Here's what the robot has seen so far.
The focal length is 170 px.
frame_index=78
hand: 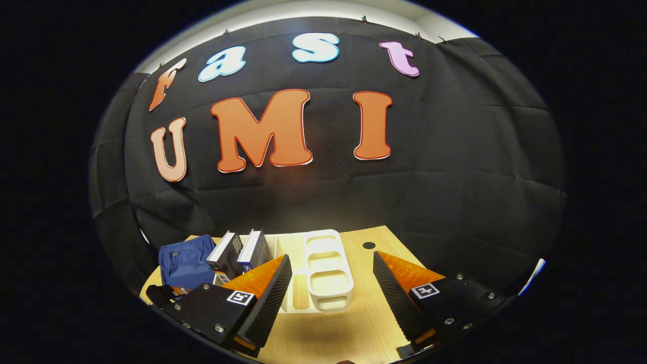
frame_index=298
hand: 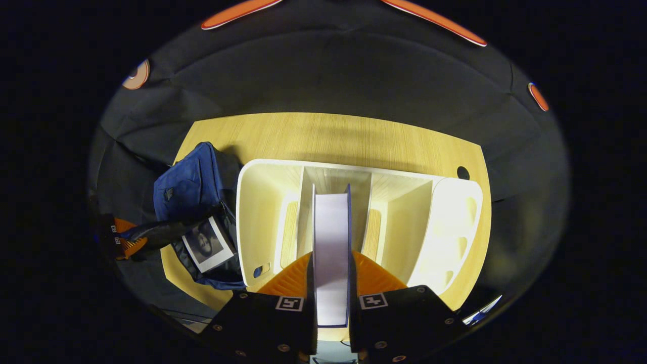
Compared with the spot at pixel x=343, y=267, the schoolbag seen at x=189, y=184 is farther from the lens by 16.8 cm.
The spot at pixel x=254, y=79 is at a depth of 23.4 cm.
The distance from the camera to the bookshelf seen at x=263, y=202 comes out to 27.8 cm.
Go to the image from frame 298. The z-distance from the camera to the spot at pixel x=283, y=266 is 33.3 cm.
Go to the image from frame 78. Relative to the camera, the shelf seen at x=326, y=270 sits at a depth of 32.9 cm.
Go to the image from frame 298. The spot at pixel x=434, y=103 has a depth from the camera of 25.2 cm.
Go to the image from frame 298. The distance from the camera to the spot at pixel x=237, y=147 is 41.0 cm.
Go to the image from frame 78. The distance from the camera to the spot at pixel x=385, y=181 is 70.1 cm.
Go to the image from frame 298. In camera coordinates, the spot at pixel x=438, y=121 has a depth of 31.4 cm.
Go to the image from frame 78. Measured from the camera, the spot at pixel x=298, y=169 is 60.0 cm away.
